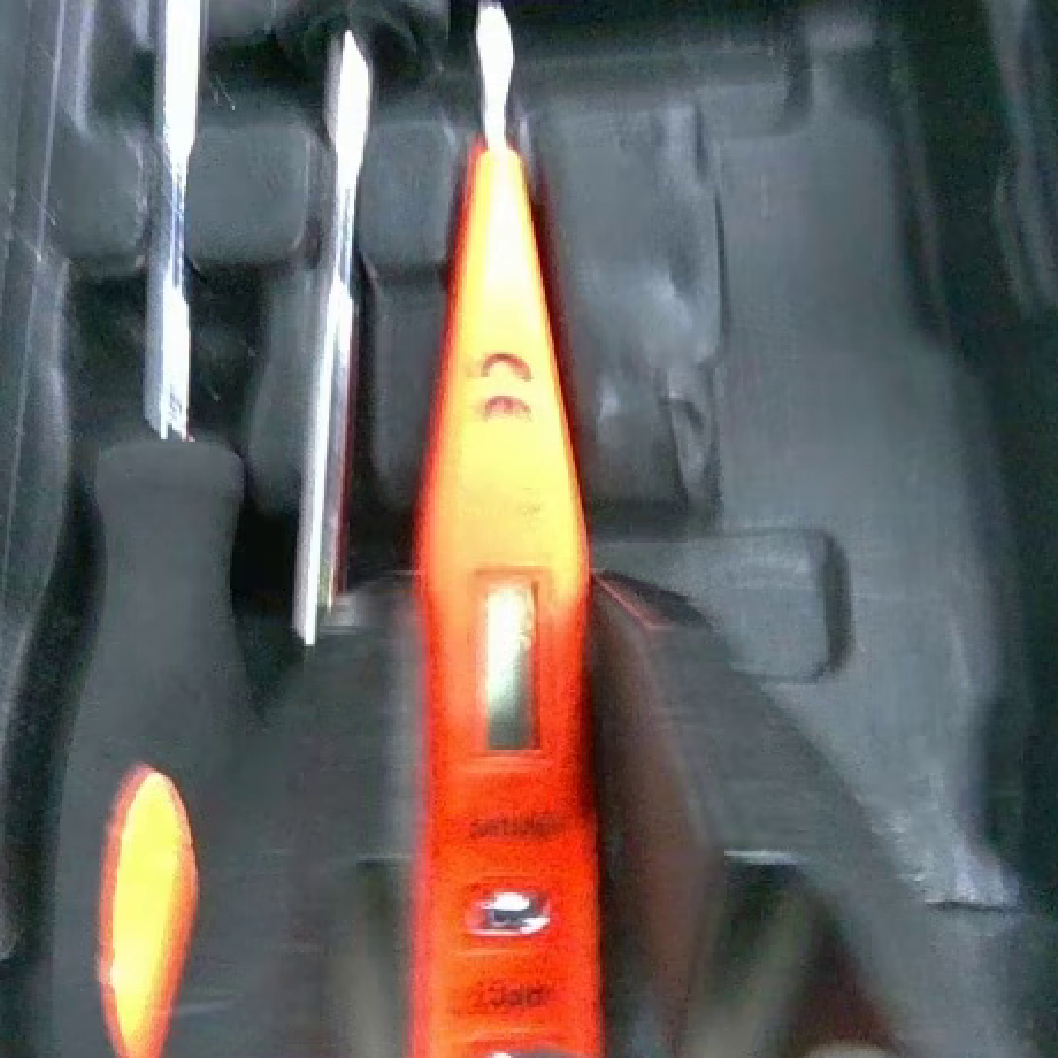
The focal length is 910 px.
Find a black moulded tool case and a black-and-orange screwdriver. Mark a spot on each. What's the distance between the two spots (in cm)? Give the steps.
Black moulded tool case: at (847, 231), depth ≈ 10.8 cm
Black-and-orange screwdriver: at (504, 918), depth ≈ 8.2 cm
Difference in the image plane ≈ 8.4 cm
Depth difference = 10.8 - 8.2 = 2.6 cm
Distance = sqrt(difference in the image plane^2 + depth difference^2) = sqrt(8.4^2 + 2.6^2) = 8.8 cm
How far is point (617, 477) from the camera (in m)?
0.103
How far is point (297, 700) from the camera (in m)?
0.077
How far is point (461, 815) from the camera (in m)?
0.083
